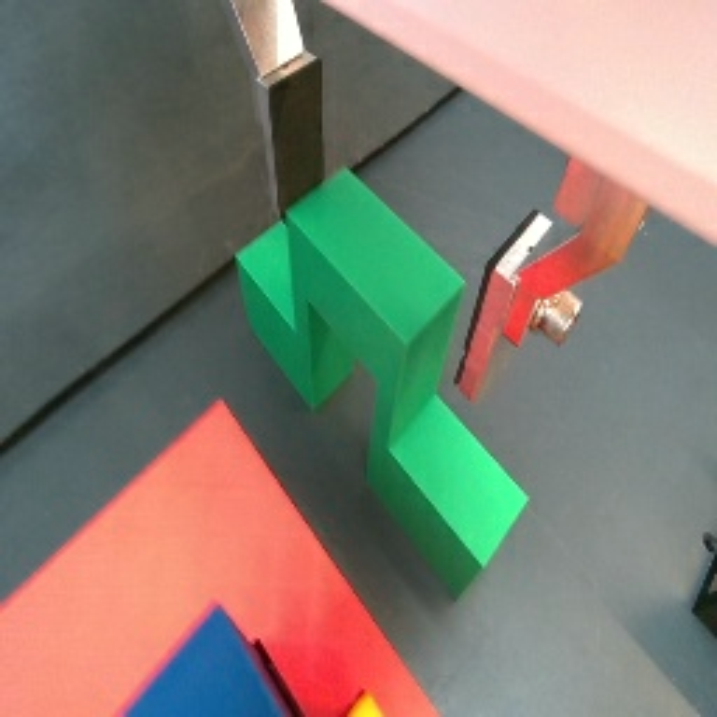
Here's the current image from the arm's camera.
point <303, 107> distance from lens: 14.4 cm
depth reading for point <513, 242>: 9.9 cm
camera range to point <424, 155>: 33.8 cm
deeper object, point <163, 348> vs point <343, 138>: point <343, 138>
